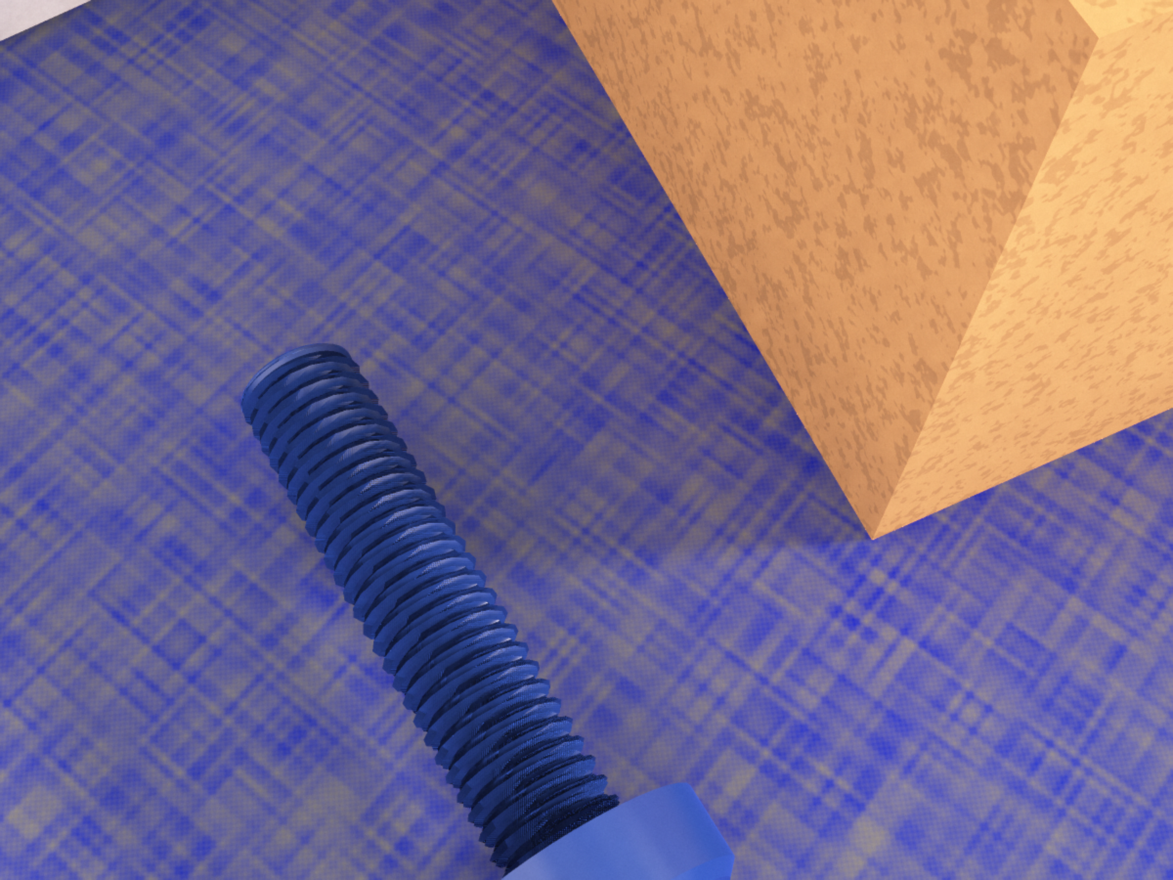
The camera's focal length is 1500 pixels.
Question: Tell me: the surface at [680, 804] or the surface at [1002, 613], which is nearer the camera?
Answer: The closer one is the surface at [680, 804].

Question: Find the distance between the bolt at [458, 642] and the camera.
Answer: Approximately 8.3in.

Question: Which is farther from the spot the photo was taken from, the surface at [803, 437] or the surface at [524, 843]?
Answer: Probably the surface at [803, 437].

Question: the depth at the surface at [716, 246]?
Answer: 10.4in from the camera.

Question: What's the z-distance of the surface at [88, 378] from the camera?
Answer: That's 10.2in.

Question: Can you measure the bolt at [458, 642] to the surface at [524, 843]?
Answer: That's roughly 1.1in.

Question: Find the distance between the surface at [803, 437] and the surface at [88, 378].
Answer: Looks like 4.9in.

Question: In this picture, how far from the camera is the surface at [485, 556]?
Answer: 9.7in or so.

